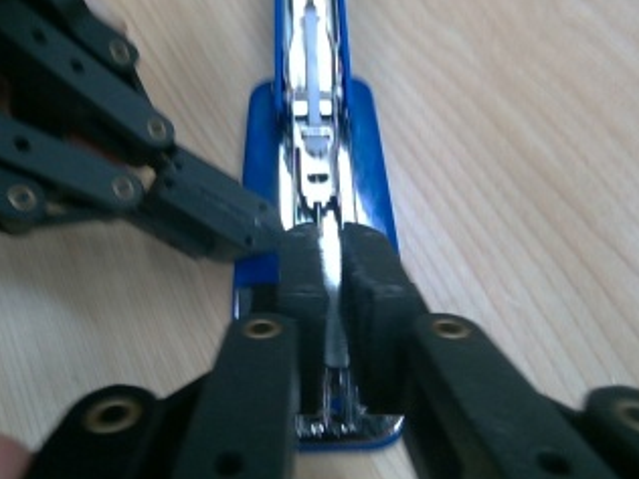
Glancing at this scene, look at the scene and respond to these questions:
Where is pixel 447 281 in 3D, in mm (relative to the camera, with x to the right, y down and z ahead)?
(45, 15, 157)

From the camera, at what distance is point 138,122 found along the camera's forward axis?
4.38 inches

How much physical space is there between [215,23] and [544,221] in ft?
0.523

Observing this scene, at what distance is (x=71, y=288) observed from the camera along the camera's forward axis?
15.0 centimetres

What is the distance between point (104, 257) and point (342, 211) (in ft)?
0.297

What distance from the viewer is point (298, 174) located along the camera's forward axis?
0.431 feet

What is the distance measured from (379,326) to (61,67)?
0.095m

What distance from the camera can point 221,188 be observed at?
0.120 metres

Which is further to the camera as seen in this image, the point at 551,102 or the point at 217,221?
the point at 551,102

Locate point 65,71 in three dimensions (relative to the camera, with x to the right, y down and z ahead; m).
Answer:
(-0.061, -0.041, 0.102)

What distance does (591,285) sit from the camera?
15.9cm

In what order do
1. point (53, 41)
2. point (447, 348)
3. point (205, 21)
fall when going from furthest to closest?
point (205, 21), point (53, 41), point (447, 348)

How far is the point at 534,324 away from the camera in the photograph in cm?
15.3

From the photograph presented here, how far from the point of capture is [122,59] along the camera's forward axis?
0.367 ft

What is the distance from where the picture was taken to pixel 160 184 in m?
0.110

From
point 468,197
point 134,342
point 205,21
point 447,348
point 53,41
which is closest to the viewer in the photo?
point 447,348

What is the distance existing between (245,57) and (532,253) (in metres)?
0.139

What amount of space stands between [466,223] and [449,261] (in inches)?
0.65

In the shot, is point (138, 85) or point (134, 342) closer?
point (138, 85)

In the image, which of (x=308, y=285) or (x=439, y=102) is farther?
(x=439, y=102)

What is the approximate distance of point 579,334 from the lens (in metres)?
0.153

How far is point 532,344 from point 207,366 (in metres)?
0.109

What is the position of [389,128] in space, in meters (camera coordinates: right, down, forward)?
(0.028, -0.044, 0.177)
